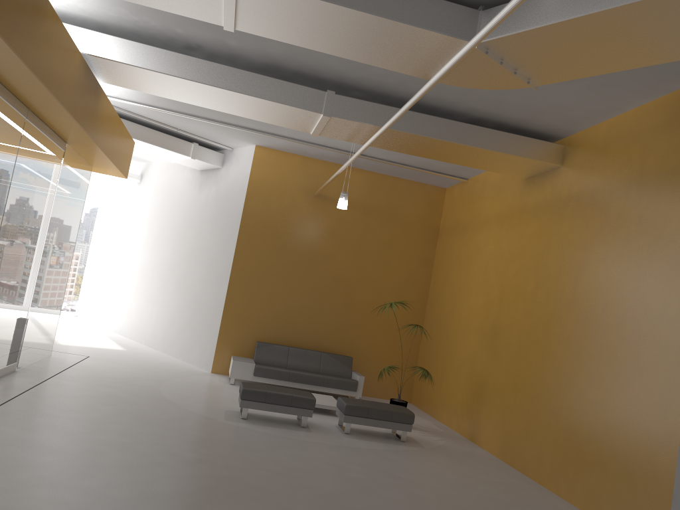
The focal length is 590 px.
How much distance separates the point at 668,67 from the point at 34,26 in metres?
5.89

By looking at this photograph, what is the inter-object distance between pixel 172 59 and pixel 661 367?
20.6 ft

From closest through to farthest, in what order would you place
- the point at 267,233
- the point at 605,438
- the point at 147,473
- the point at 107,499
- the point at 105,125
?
the point at 107,499, the point at 147,473, the point at 605,438, the point at 105,125, the point at 267,233

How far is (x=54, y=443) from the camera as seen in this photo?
5.35 m

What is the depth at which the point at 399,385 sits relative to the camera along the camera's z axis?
1194cm

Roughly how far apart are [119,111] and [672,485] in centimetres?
1018

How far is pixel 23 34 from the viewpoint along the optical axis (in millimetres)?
5030

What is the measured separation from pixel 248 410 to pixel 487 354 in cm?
377

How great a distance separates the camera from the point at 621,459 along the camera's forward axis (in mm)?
5862

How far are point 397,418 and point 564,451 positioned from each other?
2.23 metres

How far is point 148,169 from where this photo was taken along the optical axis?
15424 millimetres

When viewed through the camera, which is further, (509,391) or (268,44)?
(509,391)

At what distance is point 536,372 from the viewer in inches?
301

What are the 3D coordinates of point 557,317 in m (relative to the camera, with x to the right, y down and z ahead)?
(2.75, 0.78, 7.44)

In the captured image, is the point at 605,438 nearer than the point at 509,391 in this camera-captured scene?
Yes

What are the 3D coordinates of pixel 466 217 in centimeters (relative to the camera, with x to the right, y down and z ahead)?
(236, -70, 1098)

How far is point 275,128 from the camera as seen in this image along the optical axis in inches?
401

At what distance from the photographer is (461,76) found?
5769 mm

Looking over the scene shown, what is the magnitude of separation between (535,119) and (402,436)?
15.1 ft

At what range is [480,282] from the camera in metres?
9.84

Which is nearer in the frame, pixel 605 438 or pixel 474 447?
pixel 605 438

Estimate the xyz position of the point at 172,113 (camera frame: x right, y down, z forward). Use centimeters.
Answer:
(-290, -246, 1022)

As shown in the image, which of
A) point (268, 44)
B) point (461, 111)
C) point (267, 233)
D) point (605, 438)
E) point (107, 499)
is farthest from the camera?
point (267, 233)
